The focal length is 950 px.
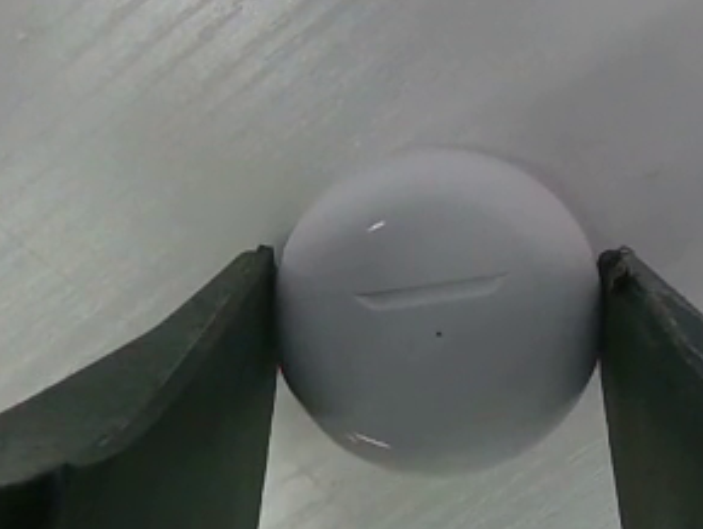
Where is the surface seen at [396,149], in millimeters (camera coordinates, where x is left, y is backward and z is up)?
(-7, -148, 18)

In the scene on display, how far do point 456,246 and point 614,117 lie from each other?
3.5 centimetres

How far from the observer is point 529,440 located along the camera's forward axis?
140 millimetres

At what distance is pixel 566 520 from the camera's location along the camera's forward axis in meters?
0.158

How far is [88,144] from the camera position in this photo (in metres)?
0.152

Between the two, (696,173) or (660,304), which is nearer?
(660,304)

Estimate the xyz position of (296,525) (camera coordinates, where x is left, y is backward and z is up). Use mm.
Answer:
(9, -163, -42)

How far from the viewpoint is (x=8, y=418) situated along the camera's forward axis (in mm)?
90

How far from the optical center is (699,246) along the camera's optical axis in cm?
14.7

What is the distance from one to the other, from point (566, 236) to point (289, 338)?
4.2 cm

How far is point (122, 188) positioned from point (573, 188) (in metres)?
0.071

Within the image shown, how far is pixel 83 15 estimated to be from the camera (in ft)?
0.485

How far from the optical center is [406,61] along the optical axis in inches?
5.70

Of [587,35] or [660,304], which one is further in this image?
[587,35]

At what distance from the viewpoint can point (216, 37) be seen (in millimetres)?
147

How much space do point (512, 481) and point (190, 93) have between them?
81 mm

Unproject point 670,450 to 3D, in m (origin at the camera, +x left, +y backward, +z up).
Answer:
(-0.035, -0.102, -0.020)

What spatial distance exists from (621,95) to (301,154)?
0.167 feet

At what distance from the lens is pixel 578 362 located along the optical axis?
137 millimetres

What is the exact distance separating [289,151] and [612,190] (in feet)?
0.168

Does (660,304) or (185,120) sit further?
(185,120)
